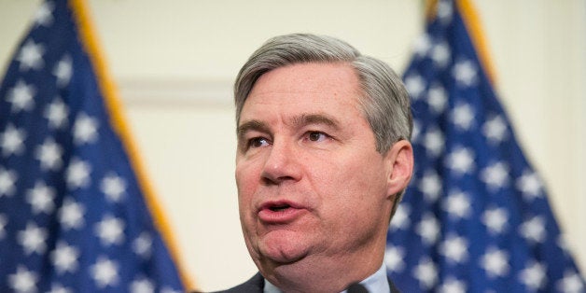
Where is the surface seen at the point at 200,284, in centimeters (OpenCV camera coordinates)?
(-40, 60, 618)

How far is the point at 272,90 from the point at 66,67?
3.13m

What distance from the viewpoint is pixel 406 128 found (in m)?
3.32

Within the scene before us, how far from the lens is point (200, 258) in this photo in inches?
245

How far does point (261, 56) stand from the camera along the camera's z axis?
10.3 feet

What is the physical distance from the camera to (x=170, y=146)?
6375 mm

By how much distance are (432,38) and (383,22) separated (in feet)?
1.06

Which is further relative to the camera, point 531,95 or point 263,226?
point 531,95

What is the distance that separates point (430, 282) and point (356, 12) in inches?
54.1

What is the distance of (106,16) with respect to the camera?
651cm

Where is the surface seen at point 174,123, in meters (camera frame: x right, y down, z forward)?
(-0.54, -0.10, 6.42)

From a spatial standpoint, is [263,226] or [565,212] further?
[565,212]

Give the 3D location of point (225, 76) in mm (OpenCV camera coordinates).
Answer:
(-306, -319, 6465)

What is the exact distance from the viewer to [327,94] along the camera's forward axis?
296cm

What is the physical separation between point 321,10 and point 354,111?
3.71 metres

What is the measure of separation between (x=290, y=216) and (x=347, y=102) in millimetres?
348

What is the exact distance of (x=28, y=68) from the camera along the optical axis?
599 centimetres

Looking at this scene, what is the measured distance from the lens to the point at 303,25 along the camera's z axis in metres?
6.61

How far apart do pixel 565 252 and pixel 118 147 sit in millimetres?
1996

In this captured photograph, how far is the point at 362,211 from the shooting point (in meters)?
2.93

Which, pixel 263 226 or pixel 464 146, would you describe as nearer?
pixel 263 226
